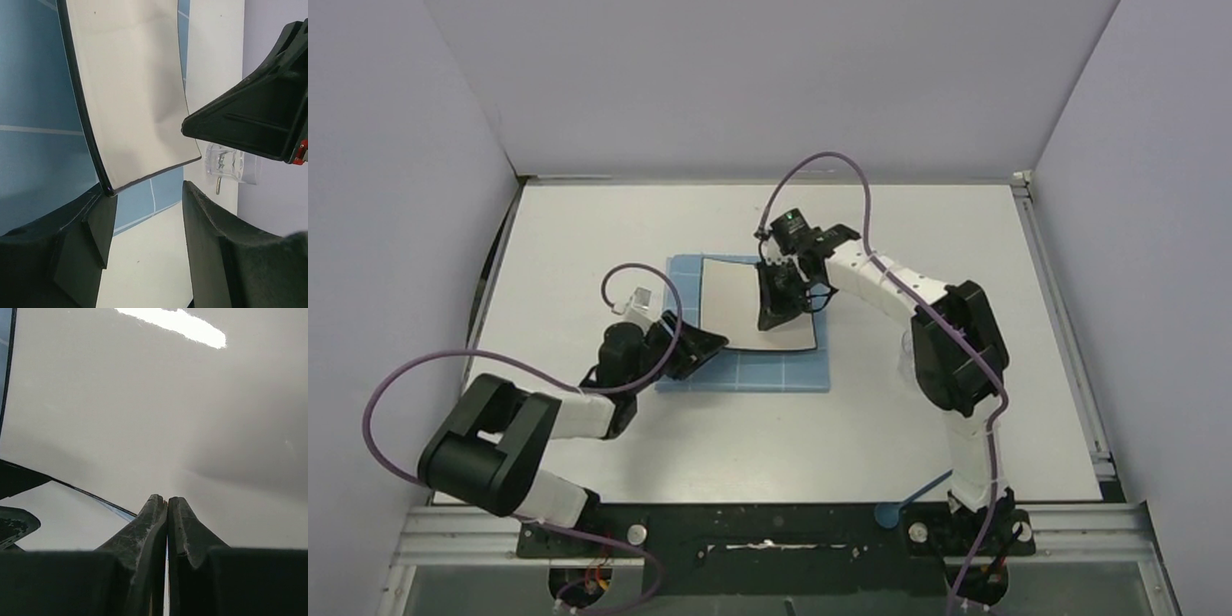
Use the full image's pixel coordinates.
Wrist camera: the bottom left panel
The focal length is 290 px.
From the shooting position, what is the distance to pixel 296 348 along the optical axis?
127mm

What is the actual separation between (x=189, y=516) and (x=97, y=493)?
0.10 metres

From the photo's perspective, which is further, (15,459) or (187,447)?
(15,459)

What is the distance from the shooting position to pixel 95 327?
15.6 centimetres

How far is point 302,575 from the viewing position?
1.23 inches

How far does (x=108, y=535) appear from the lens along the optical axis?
297 millimetres

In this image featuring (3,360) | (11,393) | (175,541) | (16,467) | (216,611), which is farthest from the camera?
(3,360)

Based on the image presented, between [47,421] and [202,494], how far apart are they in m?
0.10

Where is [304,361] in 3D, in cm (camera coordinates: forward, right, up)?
(12.8, 6.8, 4.6)

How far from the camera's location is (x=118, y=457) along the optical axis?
181mm

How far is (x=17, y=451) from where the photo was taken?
0.648ft

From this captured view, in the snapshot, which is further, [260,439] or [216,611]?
[260,439]

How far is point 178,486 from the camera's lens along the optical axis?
0.18 meters

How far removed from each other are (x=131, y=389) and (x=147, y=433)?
26mm

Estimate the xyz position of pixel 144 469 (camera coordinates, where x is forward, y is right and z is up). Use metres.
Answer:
(0.180, -0.006, -0.005)

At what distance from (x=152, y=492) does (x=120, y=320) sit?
10.0 centimetres

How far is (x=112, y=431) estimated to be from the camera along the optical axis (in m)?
0.17
